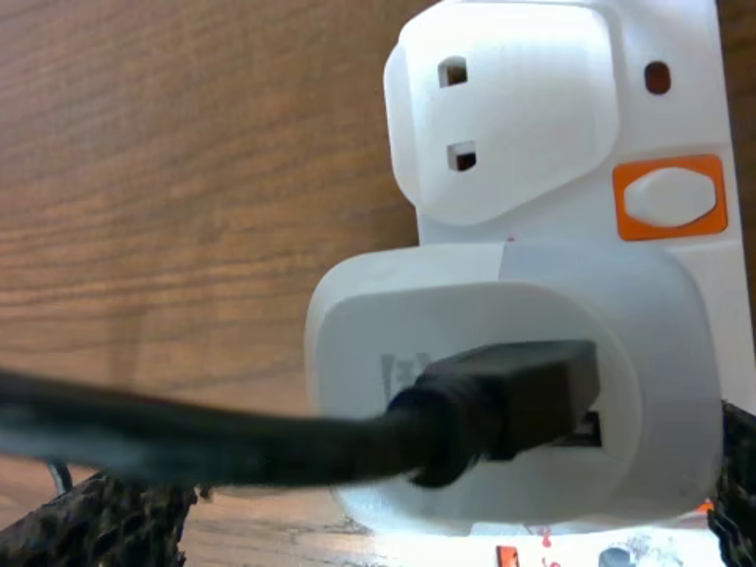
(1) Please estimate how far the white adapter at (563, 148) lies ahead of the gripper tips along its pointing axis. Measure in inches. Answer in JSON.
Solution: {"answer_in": 1.3}
